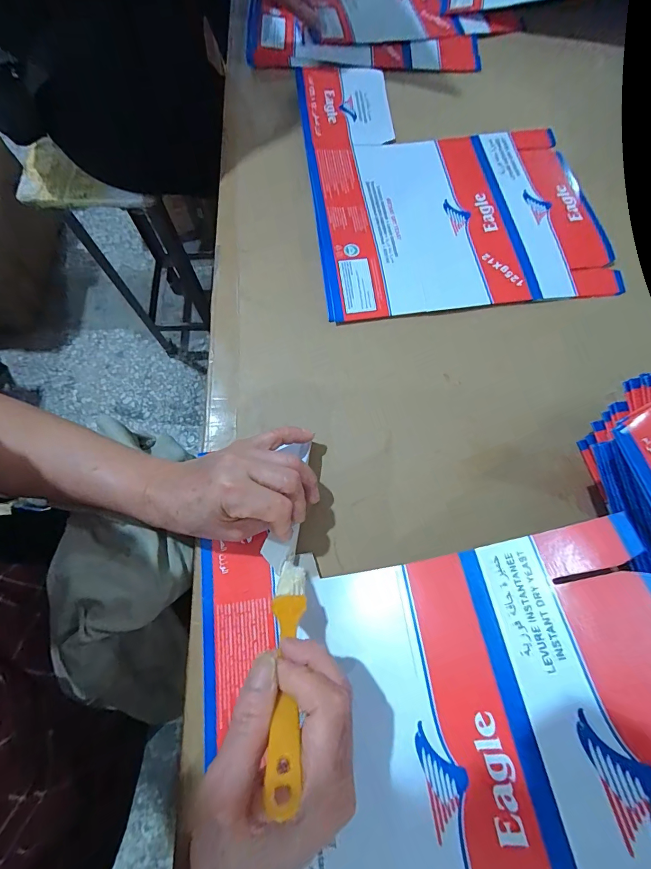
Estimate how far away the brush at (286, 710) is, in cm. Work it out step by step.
Opposite edges: (288, 563), (281, 822)
True size parallel to the image plane ≈ 14.7 cm
Size in the image = √((288 - 281)² + (822 - 563)²) = 259 px
Focal length ≈ 370 px
Distance from the camera = focal length · true size / size in the image = 370 · 14.7 / 259 = 21.0 cm
